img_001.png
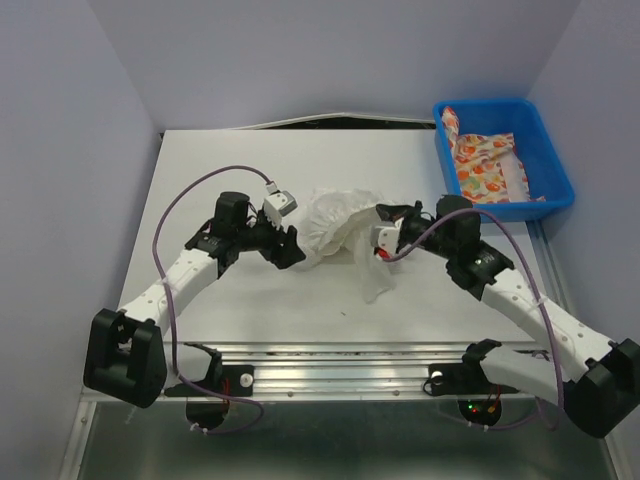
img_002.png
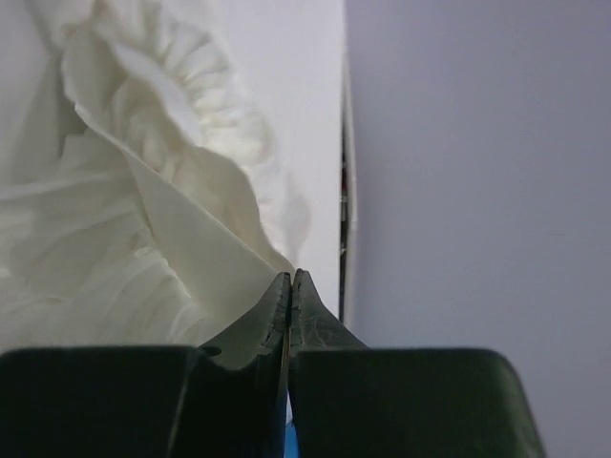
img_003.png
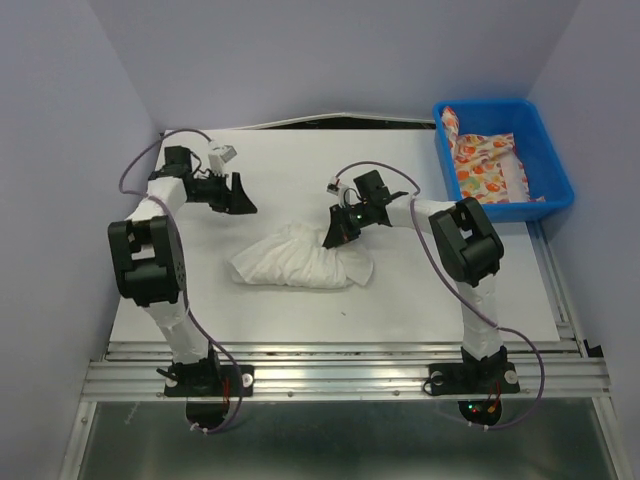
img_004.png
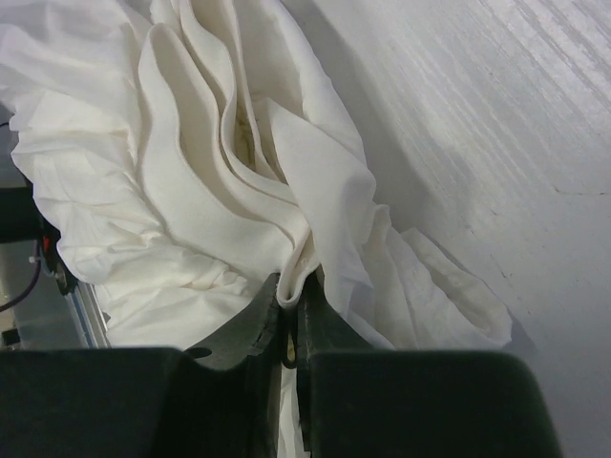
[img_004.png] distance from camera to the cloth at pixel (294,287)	4.7 inches
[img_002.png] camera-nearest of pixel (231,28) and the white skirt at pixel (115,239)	the white skirt at pixel (115,239)
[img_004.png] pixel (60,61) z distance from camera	6.1 inches
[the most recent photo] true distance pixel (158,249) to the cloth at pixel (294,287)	2.6 inches
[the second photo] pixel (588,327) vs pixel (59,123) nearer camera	pixel (59,123)
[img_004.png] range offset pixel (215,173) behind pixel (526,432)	4.1 inches
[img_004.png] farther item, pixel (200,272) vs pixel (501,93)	pixel (200,272)
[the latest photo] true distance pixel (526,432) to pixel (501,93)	3.6 inches
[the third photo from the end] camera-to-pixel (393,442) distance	1.1 inches
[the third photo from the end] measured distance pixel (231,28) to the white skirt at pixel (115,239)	11.4 inches
